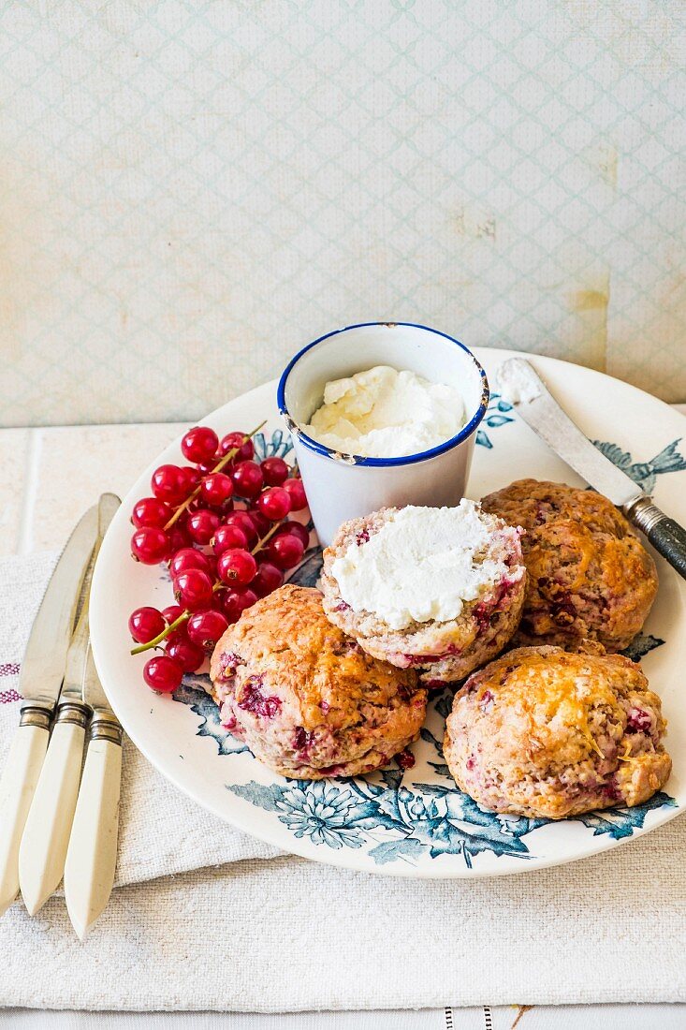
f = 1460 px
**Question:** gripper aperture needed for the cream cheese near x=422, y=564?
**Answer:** 5.0cm.

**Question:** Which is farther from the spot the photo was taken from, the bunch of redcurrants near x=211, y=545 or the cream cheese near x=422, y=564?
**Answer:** The bunch of redcurrants.

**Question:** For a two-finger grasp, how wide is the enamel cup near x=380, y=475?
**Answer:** 7.1cm.

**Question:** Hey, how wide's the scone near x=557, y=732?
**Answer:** 6.4cm.

